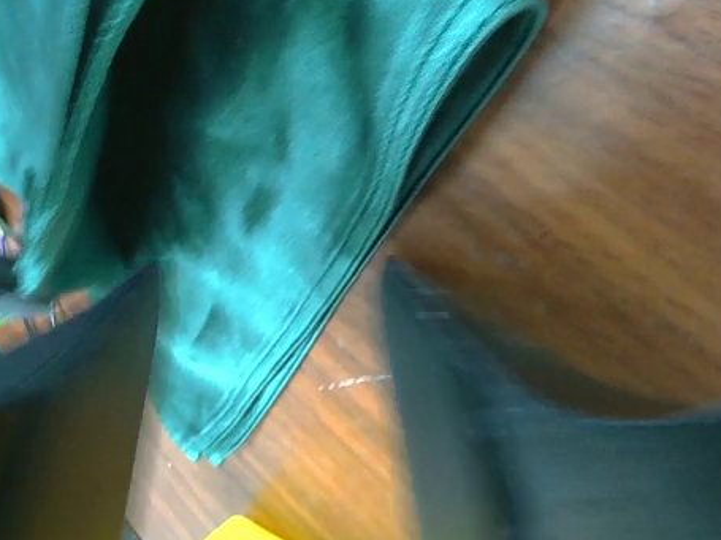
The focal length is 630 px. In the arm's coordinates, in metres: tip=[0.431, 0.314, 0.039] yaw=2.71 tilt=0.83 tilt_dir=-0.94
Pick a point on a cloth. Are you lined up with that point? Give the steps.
Cloth: pixel (211, 30)
Spot straight below the gripper: (315, 242)
Offset right in the image: about -0.033 m
Offset up in the image: about 0.048 m
Image right, in the arm's axes = (cos(yaw), sin(yaw)) = (cos(2.71), sin(2.71)) = (-0.908, 0.418)
Image up, in the arm's axes = (-sin(yaw), cos(yaw)) = (-0.418, -0.908)
Move = offset right * image right + offset up * image up = -0.033 * (-0.908, 0.418) + 0.048 * (-0.418, -0.908) = (0.010, -0.057) m
Goal = tip + move = (0.431, 0.314) + (0.010, -0.057) = (0.441, 0.257) m
Distance to move = sqrt(0.010^2 + (-0.057)^2) = 0.058 m
Lined up (within 0.02 m)? 0.058 >= 0.02, so no
